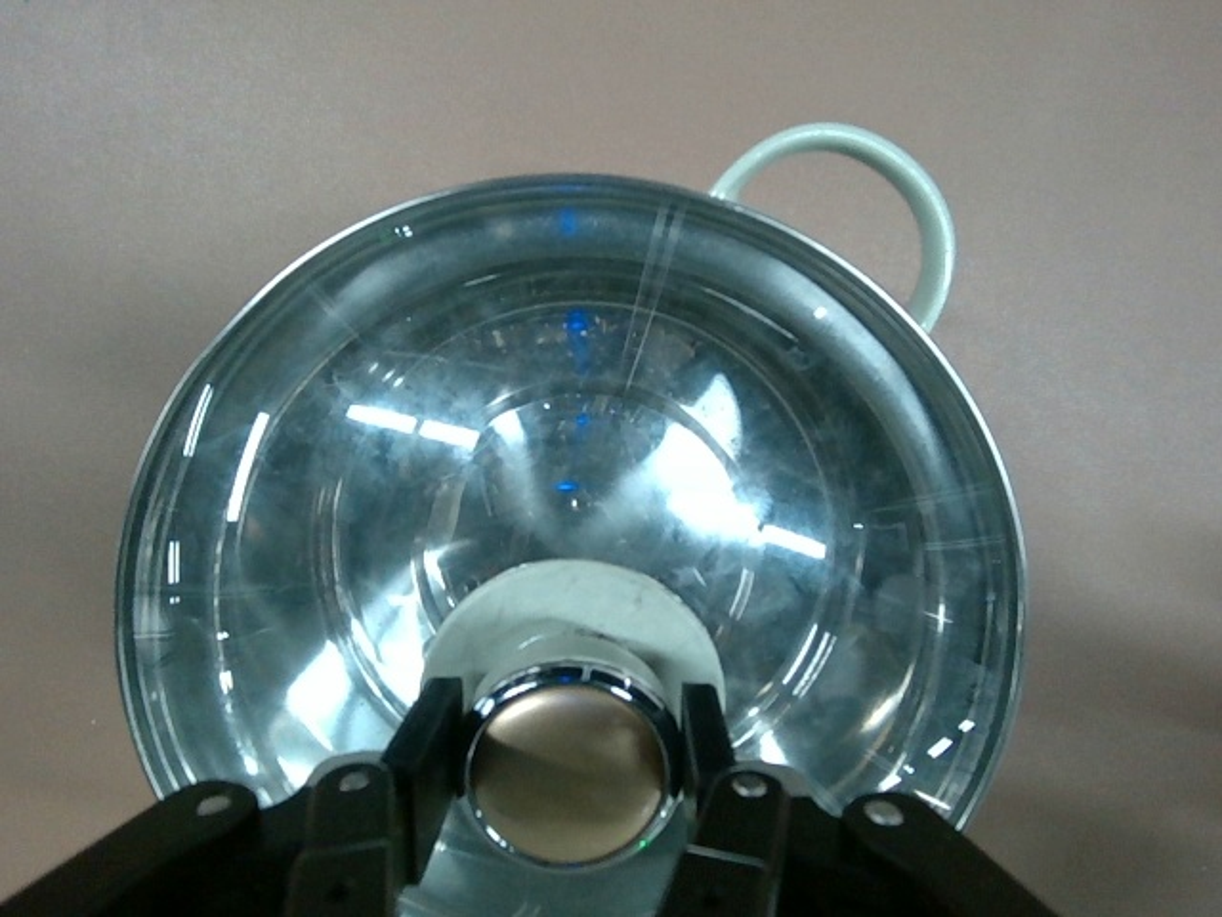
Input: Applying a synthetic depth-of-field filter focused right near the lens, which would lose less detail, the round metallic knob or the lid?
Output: the round metallic knob
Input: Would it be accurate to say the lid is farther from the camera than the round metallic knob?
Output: yes
